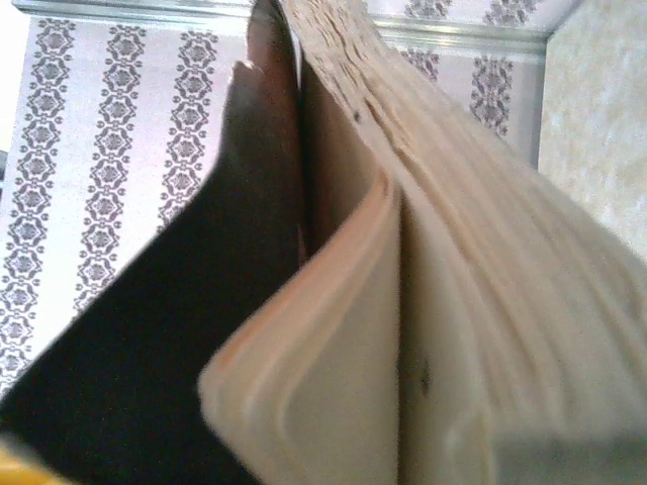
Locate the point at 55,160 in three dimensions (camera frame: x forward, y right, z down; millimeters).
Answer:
(711, -485, -157)

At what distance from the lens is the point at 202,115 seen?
711 mm

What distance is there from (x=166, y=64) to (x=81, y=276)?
412 mm

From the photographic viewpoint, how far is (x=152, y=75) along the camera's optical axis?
71.5 cm

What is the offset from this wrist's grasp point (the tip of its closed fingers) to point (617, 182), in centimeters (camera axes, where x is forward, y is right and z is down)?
(35.5, 33.4, -10.9)

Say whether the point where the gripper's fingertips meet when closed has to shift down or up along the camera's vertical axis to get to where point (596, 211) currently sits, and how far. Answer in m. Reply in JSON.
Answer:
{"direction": "up", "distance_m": 0.078}

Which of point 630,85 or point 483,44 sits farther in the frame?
point 483,44

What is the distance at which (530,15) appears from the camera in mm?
637

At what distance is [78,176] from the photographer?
27.96 inches

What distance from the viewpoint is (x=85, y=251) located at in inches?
27.84

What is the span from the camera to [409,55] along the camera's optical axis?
0.712 metres

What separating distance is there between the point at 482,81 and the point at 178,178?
57.1 cm

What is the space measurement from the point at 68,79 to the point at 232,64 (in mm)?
300

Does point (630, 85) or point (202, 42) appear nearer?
point (630, 85)

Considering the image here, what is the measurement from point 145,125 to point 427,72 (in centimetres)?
51.7

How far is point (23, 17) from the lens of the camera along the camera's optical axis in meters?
0.722

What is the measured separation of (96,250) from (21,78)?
0.343 meters

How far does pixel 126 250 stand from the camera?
0.706m

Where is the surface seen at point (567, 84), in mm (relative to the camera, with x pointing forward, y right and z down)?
(576, 357, -238)

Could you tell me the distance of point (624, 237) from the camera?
42.8cm

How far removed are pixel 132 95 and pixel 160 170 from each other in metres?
0.147

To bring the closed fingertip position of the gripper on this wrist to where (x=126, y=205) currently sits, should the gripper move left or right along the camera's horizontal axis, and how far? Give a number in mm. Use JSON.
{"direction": "left", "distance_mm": 353}

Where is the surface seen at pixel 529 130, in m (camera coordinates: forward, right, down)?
(0.689, 0.359, -0.203)

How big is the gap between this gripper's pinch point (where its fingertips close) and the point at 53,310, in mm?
786

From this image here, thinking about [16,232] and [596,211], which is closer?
[596,211]
